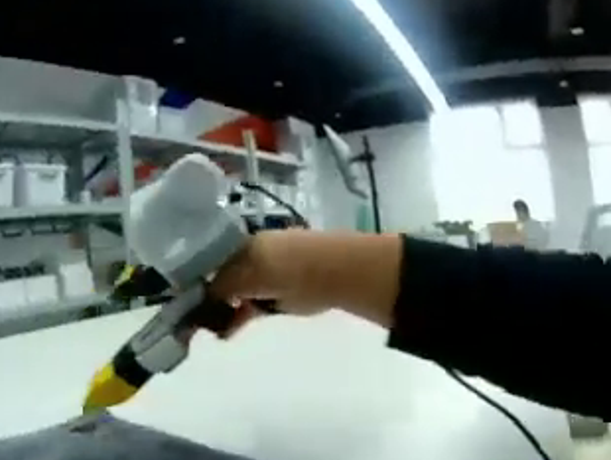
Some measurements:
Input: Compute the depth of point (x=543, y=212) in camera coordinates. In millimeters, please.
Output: 5119mm
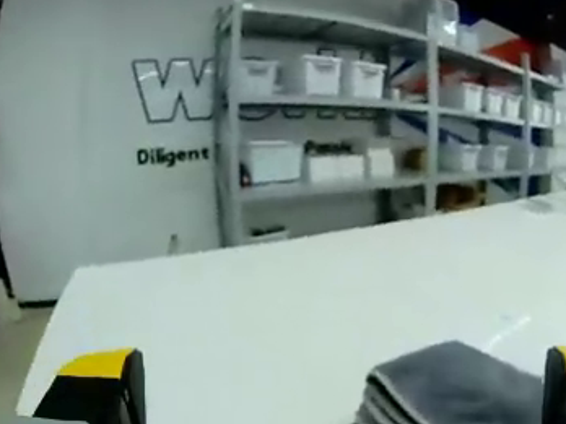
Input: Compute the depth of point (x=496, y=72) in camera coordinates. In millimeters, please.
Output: 2876mm
